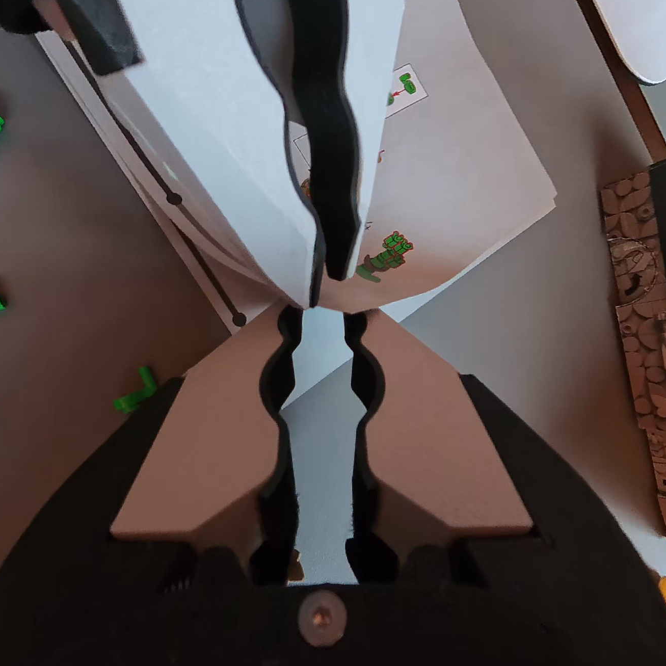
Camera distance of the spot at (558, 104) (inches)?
It's roughly 8.7 inches from the lens.
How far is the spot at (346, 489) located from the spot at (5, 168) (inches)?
Best guess: 6.1 inches.
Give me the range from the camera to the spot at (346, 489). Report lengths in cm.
The spot at (346, 489) sits about 15.6 centimeters away.
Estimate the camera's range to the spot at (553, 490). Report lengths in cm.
7.0 centimeters.
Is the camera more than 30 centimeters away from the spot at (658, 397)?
no
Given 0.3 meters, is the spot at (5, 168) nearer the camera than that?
yes
